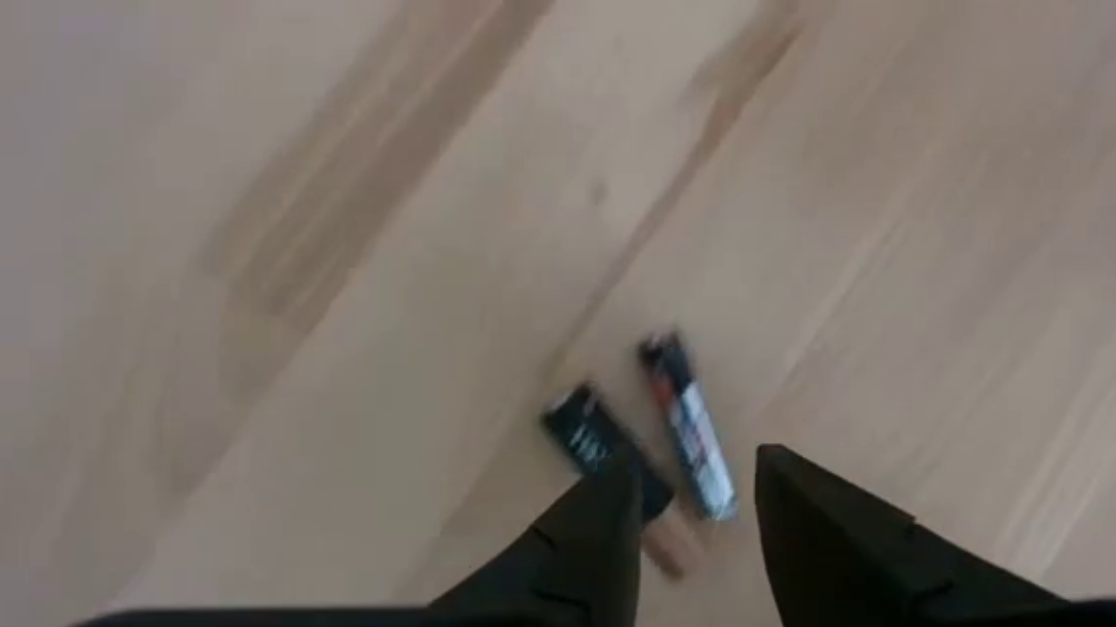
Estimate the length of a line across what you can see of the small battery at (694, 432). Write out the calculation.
True size ≈ 4.6 cm
Opposite edges: (654, 335), (729, 518)
Apparent size = √((729 − 654)² + (518 − 335)²) = 198 px
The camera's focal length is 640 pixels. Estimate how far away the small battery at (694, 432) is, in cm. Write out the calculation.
Depth = focal length × true size ÷ apparent size = 640 × 4.6 ÷ 198 = 14.9 cm
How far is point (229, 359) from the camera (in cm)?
13.2
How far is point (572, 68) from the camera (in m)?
0.140
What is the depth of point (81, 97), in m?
0.123
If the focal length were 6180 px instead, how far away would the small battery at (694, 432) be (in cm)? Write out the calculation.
Depth = focal length × true size ÷ apparent size = 6180 × 4.6 ÷ 198 = 143.6 cm
